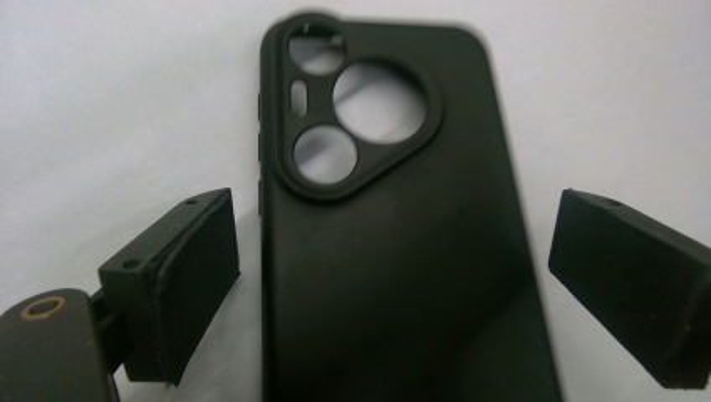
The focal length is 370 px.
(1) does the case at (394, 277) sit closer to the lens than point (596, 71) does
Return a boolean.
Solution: true
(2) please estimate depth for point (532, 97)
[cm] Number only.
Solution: 13.4
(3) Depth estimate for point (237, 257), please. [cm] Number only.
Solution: 10.0
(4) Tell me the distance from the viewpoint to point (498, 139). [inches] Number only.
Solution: 4.2
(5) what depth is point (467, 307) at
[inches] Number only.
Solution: 3.7
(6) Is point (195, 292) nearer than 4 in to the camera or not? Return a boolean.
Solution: true
